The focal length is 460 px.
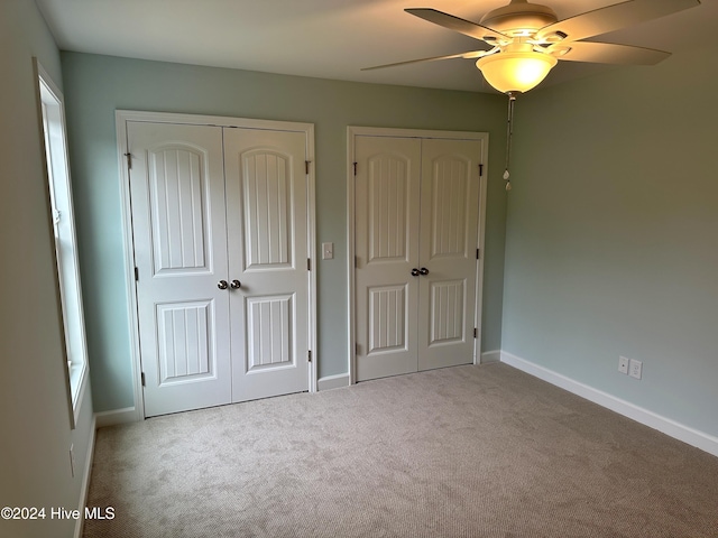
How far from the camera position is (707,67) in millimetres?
2658

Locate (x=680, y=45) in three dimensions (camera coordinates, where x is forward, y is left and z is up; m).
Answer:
(2.69, -1.88, 1.31)

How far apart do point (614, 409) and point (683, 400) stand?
1.63 ft

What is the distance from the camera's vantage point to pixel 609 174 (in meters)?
3.27

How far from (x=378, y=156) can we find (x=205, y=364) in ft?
6.74

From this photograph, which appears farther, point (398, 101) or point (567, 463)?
point (398, 101)

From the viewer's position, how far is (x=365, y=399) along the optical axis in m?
3.53

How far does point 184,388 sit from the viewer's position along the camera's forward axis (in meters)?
3.28

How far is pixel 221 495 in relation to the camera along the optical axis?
2.38 metres

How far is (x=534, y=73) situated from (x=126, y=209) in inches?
98.9

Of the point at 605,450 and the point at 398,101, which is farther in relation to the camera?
the point at 398,101

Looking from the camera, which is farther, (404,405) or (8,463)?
(404,405)

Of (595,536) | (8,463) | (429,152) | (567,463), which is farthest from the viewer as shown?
(429,152)

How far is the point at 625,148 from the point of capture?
10.3 feet

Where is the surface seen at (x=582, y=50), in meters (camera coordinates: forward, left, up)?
(1.86, -0.90, 0.88)

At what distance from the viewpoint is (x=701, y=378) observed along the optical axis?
9.21 ft

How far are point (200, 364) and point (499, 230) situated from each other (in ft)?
9.20

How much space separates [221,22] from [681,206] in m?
2.87

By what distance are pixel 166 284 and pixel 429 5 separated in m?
2.34

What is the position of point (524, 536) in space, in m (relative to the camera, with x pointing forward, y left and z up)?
(2.09, -0.75, -1.22)

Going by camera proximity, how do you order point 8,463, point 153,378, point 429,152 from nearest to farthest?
point 8,463
point 153,378
point 429,152

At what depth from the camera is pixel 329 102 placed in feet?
11.3

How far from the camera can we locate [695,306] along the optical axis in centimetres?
280
